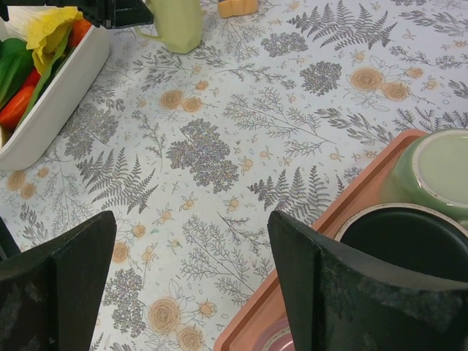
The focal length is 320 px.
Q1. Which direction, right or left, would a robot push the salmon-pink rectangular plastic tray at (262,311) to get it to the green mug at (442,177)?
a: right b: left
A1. a

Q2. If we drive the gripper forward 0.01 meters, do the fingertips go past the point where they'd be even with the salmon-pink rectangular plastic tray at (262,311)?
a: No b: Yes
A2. a

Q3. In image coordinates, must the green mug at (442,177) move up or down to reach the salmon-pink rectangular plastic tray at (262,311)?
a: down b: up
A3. a

